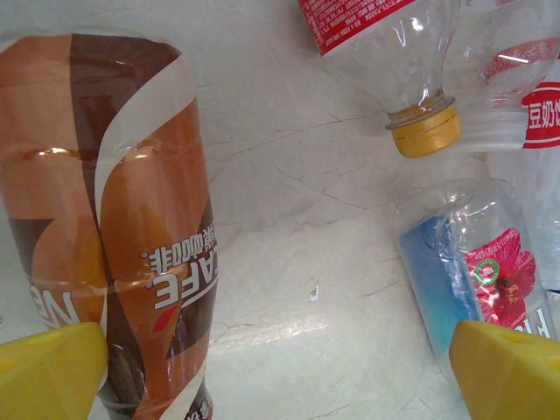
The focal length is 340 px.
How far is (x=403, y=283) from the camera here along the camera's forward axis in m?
0.21

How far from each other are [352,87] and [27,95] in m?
0.15

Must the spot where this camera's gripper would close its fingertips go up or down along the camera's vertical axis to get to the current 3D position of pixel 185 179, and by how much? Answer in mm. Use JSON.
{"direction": "up", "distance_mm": 44}

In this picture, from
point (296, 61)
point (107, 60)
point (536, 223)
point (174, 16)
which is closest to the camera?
point (107, 60)

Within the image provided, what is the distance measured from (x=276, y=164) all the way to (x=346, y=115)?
0.05 meters

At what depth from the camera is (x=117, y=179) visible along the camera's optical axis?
84 millimetres

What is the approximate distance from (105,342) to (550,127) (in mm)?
234

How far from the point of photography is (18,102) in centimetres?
7.8

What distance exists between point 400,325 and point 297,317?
72 mm

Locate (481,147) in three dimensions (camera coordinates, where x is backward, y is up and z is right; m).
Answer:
(-0.172, 0.032, 0.105)

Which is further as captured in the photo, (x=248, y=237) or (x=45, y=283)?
(x=248, y=237)

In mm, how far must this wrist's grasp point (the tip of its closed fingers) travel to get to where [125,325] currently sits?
41

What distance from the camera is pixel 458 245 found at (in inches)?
6.25

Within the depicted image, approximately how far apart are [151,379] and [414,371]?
17.8cm

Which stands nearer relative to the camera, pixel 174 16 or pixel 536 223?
pixel 174 16

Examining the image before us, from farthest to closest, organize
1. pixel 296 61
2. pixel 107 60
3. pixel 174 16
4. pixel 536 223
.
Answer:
1. pixel 536 223
2. pixel 296 61
3. pixel 174 16
4. pixel 107 60

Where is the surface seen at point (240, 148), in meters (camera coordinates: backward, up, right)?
(-0.162, 0.030, -0.016)

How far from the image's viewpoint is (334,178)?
0.602ft

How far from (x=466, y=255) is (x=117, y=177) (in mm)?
150

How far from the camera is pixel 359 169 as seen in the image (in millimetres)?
190

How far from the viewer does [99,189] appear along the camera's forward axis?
83 millimetres

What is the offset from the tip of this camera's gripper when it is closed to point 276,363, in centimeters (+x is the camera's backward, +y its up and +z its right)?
(-8.1, -4.2, 0.0)

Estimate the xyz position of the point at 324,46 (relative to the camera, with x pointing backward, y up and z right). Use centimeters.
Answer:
(-14.9, 7.2, 2.1)

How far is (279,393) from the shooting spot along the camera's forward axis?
0.576 feet

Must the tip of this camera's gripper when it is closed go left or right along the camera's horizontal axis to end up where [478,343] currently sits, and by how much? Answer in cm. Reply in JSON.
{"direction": "right", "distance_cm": 4.8}

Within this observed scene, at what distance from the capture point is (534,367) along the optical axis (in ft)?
0.21

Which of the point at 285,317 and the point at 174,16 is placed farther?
the point at 285,317
